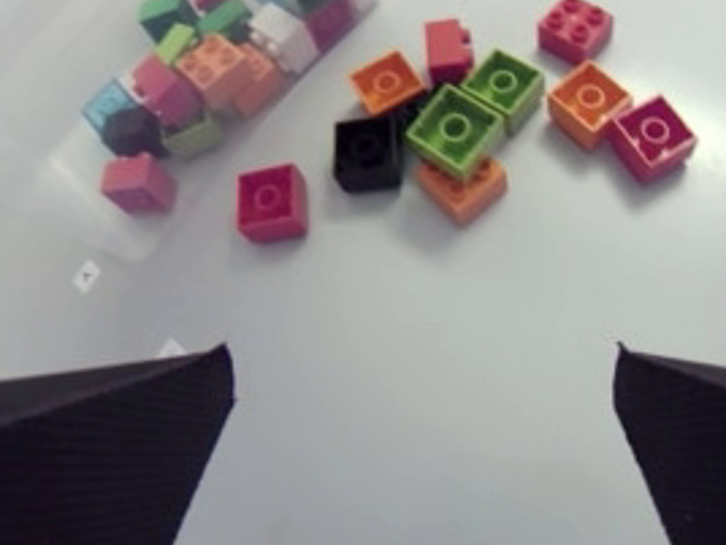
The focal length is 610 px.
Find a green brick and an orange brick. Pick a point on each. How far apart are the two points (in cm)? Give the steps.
Green brick: pixel (456, 128), depth ≈ 28.5 cm
Orange brick: pixel (461, 199), depth ≈ 28.5 cm
Gap in the image plane ≈ 3.3 cm
Depth gap = 28.5 − 28.5 = 0.0 cm
Straight-line distance = √(gap in the image plane² + depth gap²) = √(3.3² + 0.0²) = 3.3 cm
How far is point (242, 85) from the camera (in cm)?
31.9
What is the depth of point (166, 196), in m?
0.31
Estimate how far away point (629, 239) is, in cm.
28.2
